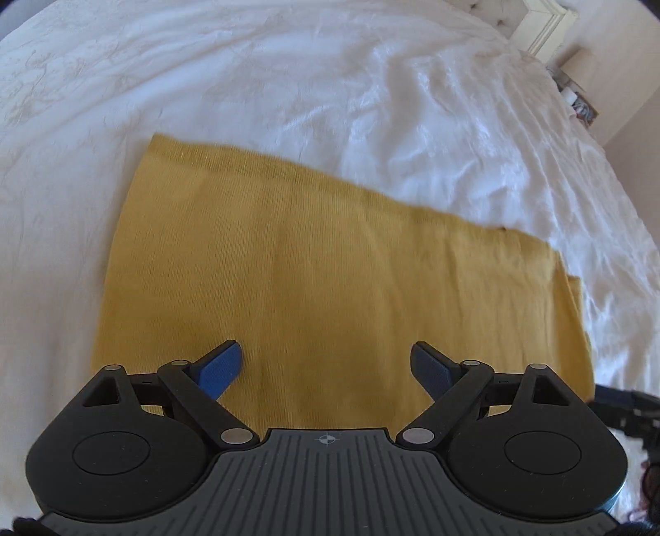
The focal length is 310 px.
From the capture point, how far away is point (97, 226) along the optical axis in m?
0.154

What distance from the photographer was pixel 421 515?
0.039m

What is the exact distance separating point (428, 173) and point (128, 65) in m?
0.333

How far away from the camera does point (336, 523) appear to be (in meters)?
0.038

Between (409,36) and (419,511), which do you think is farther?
(409,36)

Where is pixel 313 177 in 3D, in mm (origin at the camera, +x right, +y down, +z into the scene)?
(-9, -70, 213)

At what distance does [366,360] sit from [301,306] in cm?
4.9

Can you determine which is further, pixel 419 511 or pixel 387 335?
pixel 387 335

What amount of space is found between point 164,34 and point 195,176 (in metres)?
0.275

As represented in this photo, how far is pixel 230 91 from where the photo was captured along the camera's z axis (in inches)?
9.15

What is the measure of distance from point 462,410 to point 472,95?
556 mm

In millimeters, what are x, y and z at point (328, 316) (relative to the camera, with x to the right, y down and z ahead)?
(2, 23, 175)

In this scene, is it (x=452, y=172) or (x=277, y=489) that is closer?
(x=277, y=489)

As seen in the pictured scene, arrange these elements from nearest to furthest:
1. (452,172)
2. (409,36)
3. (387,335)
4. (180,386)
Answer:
1. (180,386)
2. (387,335)
3. (452,172)
4. (409,36)

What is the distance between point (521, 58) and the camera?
0.821 meters

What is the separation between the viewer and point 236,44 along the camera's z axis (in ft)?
0.905

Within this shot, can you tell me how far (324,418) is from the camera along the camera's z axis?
0.494ft

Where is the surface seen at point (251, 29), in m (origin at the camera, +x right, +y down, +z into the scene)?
(-0.101, -0.333, 0.306)

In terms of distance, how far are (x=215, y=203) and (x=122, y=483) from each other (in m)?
0.168

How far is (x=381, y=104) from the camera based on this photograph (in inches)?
11.57

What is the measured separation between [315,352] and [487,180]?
0.266m

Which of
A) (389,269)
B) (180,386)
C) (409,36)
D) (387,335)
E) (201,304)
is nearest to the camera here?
(180,386)

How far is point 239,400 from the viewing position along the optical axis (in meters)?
0.143
